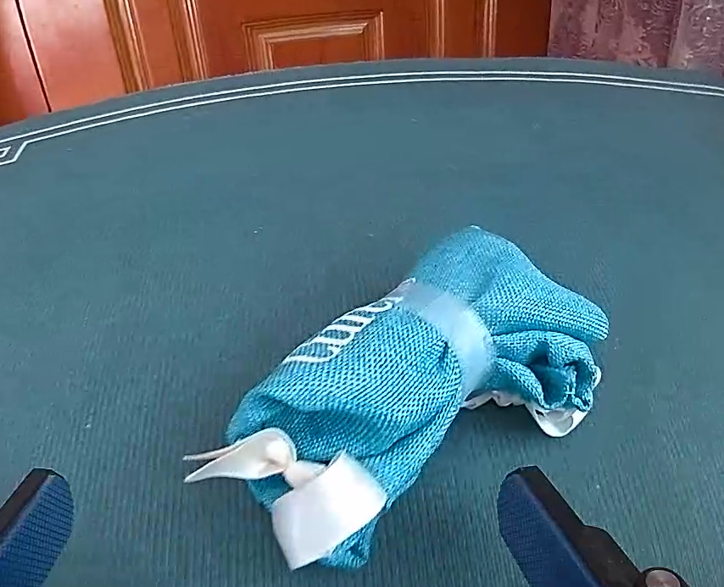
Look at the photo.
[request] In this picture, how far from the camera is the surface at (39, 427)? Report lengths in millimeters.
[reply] roughly 140 millimeters
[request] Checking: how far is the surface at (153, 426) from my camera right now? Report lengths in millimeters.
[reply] roughly 143 millimeters
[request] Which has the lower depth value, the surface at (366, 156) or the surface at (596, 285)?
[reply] the surface at (596, 285)
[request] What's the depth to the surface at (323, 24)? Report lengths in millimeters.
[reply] roughly 632 millimeters
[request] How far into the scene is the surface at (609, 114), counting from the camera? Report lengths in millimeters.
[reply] roughly 288 millimeters
